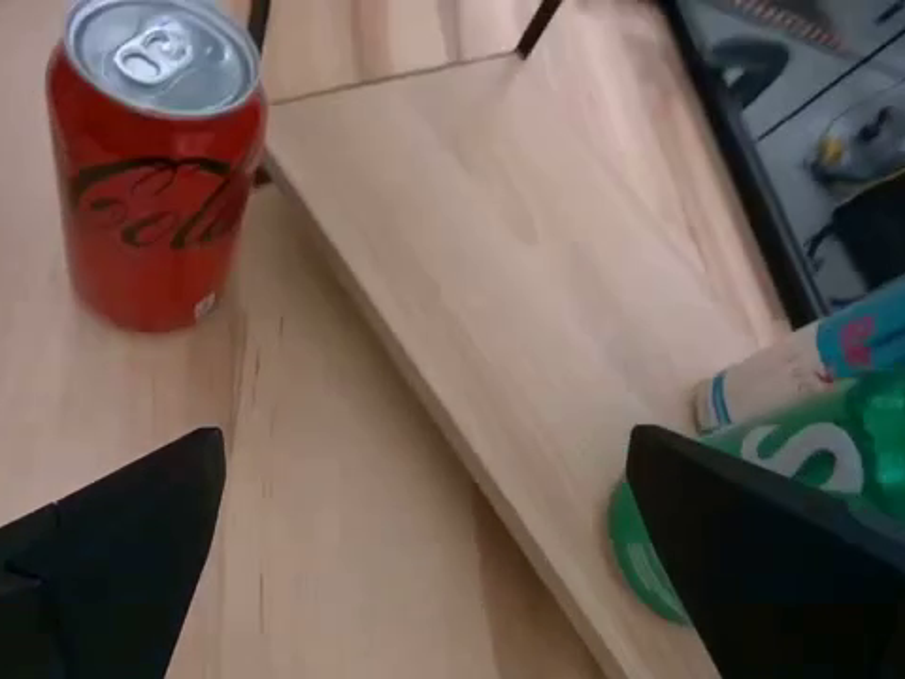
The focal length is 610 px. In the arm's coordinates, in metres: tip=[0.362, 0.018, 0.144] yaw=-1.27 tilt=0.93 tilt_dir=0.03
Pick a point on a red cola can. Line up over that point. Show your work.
Red cola can: pixel (157, 159)
Where the gripper would land: (269, 580)
Gap right in the picture ≈ -0.062 m
Gap up in the picture ≈ 0.096 m
Picture right, in the arm's axes = (cos(yaw), sin(yaw)) = (cos(-1.27), sin(-1.27)) = (0.296, -0.955)
Picture up, in the arm's axes = (-sin(yaw), cos(yaw)) = (0.955, 0.296)
Move = gap right · picture right + gap up · picture up = -0.062 · (0.296, -0.955) + 0.096 · (0.955, 0.296) = (0.073, 0.088) m
Target = tip + move = (0.362, 0.018) + (0.073, 0.088) = (0.435, 0.106) m
Distance to move = √(0.073² + 0.088²) = 0.114 m
Lined up before the move (within 0.02 m)? 0.114 ≥ 0.02, so no
